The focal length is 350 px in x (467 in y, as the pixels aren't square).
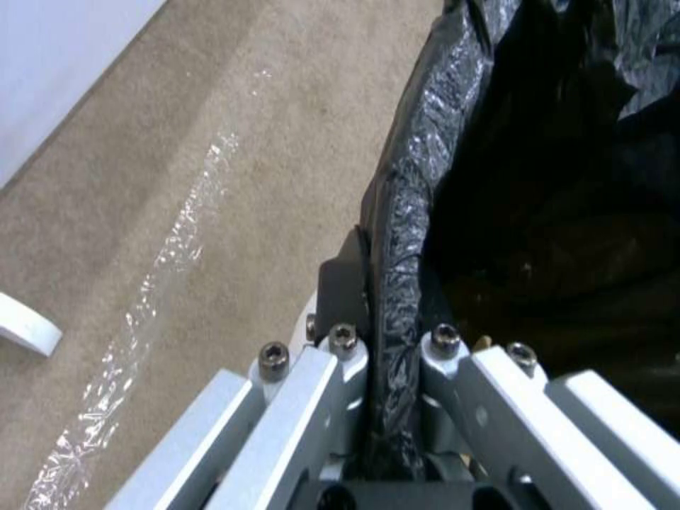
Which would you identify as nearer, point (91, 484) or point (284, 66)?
point (91, 484)

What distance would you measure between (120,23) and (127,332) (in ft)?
1.215

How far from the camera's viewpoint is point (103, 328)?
44.2cm

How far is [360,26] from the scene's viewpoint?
889 millimetres

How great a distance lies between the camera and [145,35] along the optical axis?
24.56 inches

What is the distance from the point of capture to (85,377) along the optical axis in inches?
16.39

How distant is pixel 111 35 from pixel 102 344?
36.1cm

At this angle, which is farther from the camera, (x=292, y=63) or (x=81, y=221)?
(x=292, y=63)

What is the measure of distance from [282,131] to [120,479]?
48.5cm

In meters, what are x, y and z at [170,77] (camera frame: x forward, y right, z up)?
(0.615, -0.303, 0.236)

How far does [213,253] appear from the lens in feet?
1.746

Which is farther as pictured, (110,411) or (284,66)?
(284,66)

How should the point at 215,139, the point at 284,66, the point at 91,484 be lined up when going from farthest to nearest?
the point at 284,66 > the point at 215,139 > the point at 91,484

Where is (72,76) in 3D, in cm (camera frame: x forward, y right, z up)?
(48.7, -38.0, 18.9)

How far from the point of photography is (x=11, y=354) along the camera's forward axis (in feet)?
1.307

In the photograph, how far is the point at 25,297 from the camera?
422 millimetres

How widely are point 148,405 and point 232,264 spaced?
18.4 cm

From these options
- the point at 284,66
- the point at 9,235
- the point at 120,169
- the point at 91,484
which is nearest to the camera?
the point at 91,484

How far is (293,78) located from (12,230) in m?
0.506

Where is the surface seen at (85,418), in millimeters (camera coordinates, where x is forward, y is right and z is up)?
(403, -300, -146)

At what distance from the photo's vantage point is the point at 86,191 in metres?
0.493

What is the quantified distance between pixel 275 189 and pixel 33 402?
0.390 metres

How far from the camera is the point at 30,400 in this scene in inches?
15.35
